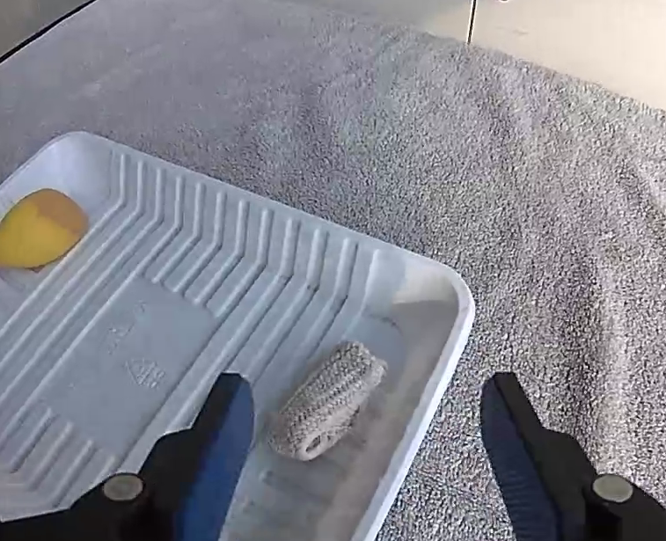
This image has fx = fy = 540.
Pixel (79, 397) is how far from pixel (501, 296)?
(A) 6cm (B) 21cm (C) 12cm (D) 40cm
(B)
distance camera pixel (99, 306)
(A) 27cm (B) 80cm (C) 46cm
(A)
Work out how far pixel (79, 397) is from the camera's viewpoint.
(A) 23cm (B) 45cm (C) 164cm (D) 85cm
(A)
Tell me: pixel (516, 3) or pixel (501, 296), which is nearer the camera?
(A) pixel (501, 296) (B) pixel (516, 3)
(A)
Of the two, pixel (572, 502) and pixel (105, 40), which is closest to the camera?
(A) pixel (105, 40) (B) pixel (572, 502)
(B)
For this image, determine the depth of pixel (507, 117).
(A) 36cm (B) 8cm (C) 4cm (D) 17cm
(A)
